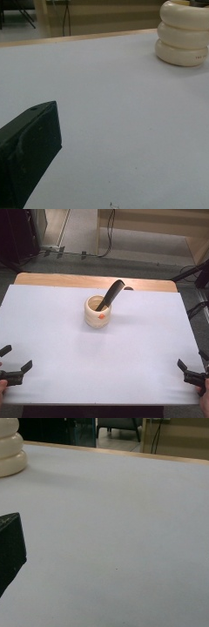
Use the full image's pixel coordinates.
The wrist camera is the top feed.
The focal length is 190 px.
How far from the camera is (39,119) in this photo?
7.8 cm

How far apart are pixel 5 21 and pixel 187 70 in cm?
368.4

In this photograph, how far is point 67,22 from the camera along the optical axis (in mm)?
1498

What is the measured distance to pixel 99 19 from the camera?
5.206 ft

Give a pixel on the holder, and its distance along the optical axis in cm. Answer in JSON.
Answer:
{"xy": [185, 36], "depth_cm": 29.8}

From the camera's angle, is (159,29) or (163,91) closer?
(163,91)

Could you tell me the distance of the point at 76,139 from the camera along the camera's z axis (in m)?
0.194

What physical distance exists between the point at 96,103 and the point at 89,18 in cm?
148.6

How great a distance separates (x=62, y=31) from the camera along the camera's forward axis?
1.541 metres

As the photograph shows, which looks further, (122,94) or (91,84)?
(91,84)

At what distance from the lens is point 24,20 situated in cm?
334.5

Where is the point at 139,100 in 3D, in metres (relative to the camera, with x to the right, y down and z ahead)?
(0.047, -0.005, 0.246)

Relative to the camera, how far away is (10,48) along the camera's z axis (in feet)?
1.267

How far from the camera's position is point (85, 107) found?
23.5 centimetres

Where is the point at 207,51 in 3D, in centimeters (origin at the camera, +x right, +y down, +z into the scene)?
(19.0, -9.8, 32.5)

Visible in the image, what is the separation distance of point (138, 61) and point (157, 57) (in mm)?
46

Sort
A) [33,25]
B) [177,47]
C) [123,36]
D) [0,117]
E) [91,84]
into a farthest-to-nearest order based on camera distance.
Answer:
[33,25] > [123,36] > [177,47] > [91,84] > [0,117]
